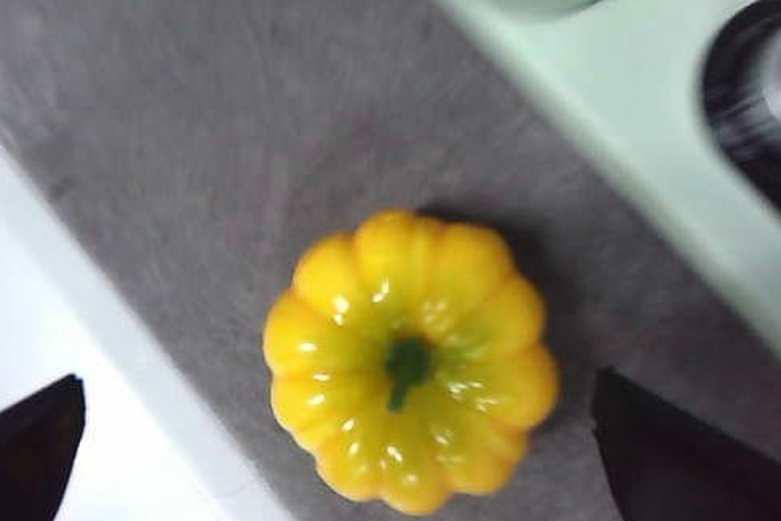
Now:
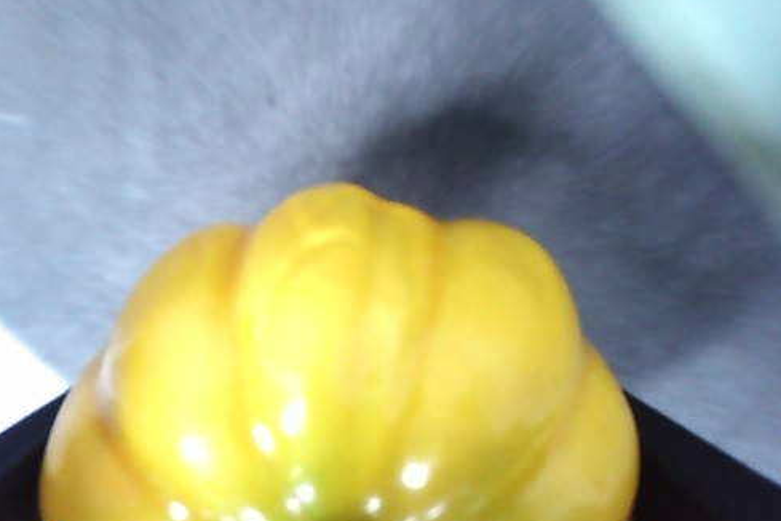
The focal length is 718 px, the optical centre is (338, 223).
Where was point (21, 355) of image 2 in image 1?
[167, 366]
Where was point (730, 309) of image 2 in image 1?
[678, 347]
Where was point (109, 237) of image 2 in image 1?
[242, 278]
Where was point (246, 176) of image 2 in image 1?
hidden
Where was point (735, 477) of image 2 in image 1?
on the gripper
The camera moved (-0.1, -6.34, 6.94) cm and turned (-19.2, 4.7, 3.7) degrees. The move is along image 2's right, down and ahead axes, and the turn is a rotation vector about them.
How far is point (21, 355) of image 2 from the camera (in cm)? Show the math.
In image 1: (167, 366)
Lens distortion: small
Without the rotation = (167, 366) rotated by (19.2, -4.7, -3.7) degrees = (107, 136)
Shift in y = 136 - 355 = -219 px
Pixels from centre = 136 - 223 = -87 px
Depth = (focal length × move down - pixels from centre × move ahead) / shift = (718 × (-6.34) - (-87) × 6.94) / (-219) = (-4552.12 - (-603.78)) / (-219) = -3948.34 / (-219) = 18.0 cm
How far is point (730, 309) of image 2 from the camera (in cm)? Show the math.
In image 1: (678, 347)
Lens distortion: small
Without the rotation = (678, 347) rotated by (19.2, -4.7, -3.7) degrees = (608, 84)
Shift in y = 84 - 309 = -225 px
Pixels from centre = 84 - 223 = -139 px
Depth = (focal length × move down - pixels from centre × move ahead) / shift = (718 × (-6.34) - (-139) × 6.94) / (-225) = (-4552.12 - (-964.66)) / (-225) = -3587.46 / (-225) = 15.9 cm
